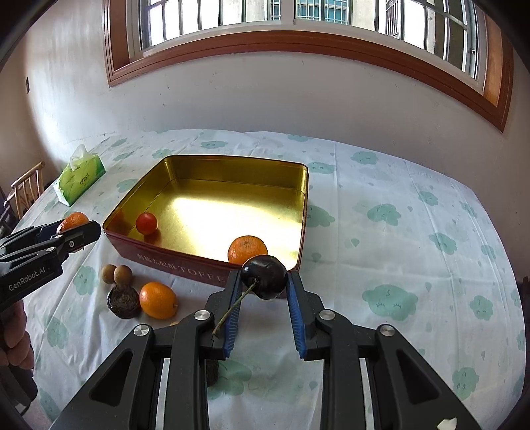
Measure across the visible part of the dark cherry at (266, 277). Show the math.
Physical size: about 2.7 cm
Endpoints: (248, 259), (281, 292)
Size in pixels = sqrt((281 - 248)^2 + (292 - 259)^2) = 47 px
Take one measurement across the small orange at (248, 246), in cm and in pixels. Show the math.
Physical size: about 3.8 cm
Endpoints: (227, 256), (263, 241)
Size in pixels = sqrt((263 - 227)^2 + (256 - 241)^2) = 39 px
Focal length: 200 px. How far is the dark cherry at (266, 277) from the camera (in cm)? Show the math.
Distance from the camera = focal length * physical size / size in pixels = 200 * 2.7 / 47 = 11.5 cm
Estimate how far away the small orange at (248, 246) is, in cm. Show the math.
Distance from the camera = focal length * physical size / size in pixels = 200 * 3.8 / 39 = 19.5 cm
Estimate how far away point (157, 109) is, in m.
0.62
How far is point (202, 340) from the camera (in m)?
0.07
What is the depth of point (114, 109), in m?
0.65
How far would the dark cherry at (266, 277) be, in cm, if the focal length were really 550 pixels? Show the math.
Distance from the camera = focal length * physical size / size in pixels = 550 * 2.7 / 47 = 31.6 cm
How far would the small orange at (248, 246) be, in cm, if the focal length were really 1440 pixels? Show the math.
Distance from the camera = focal length * physical size / size in pixels = 1440 * 3.8 / 39 = 140.3 cm
